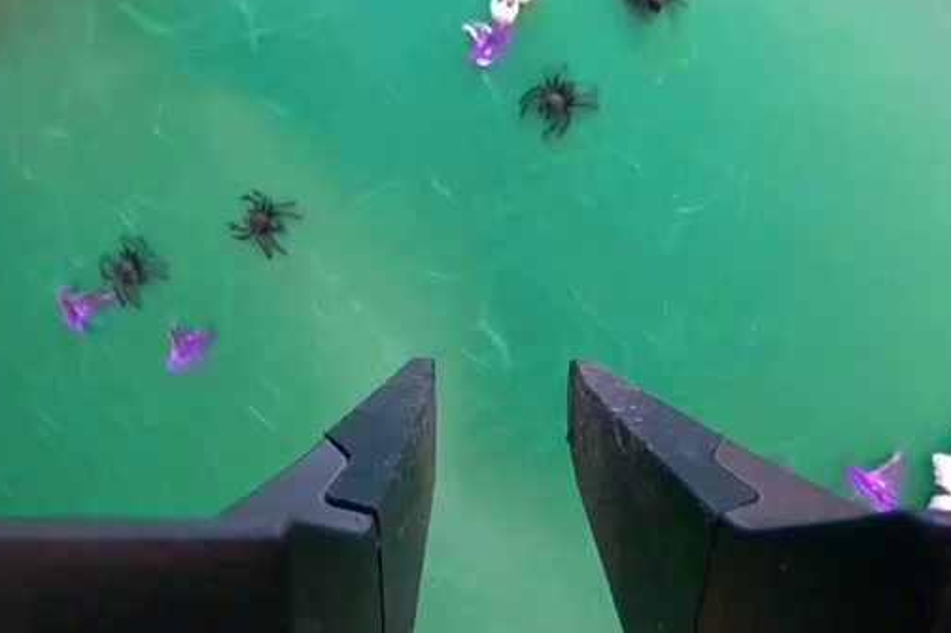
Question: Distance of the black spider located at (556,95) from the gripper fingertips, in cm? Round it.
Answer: I estimate 19 cm.

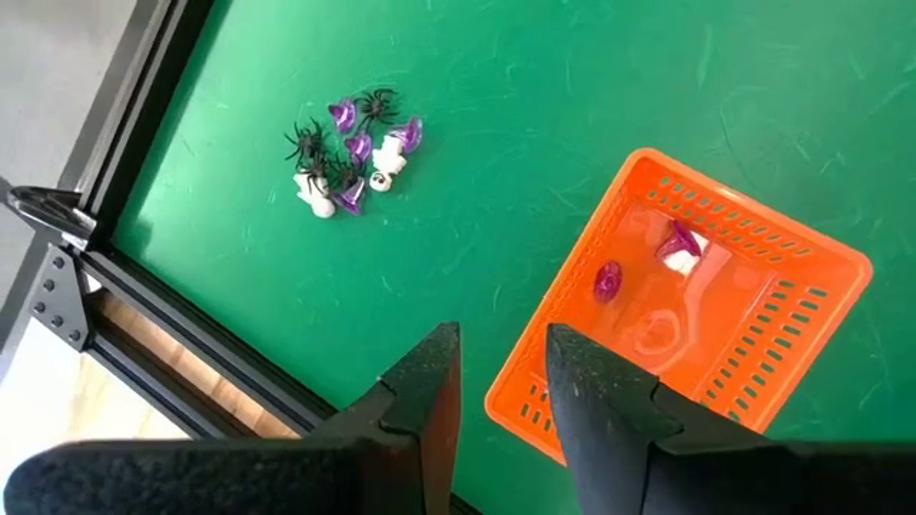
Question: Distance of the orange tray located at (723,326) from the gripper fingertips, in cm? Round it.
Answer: I estimate 20 cm.

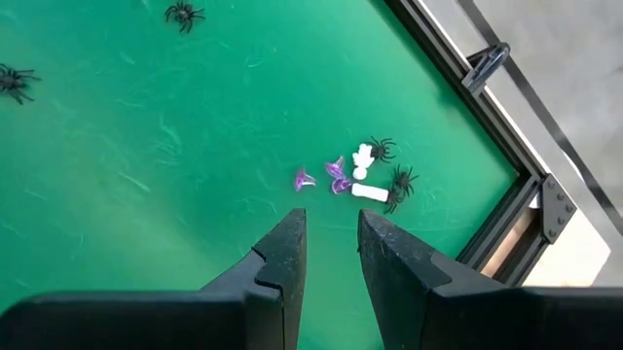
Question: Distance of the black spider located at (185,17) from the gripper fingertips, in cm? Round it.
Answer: I estimate 26 cm.

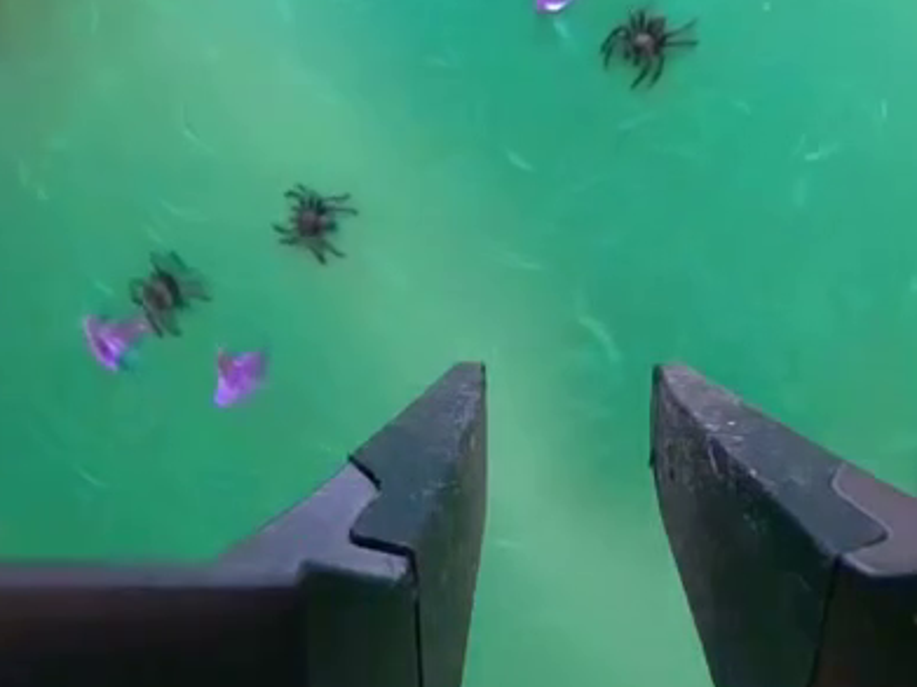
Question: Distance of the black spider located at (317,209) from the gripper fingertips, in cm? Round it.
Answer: I estimate 21 cm.

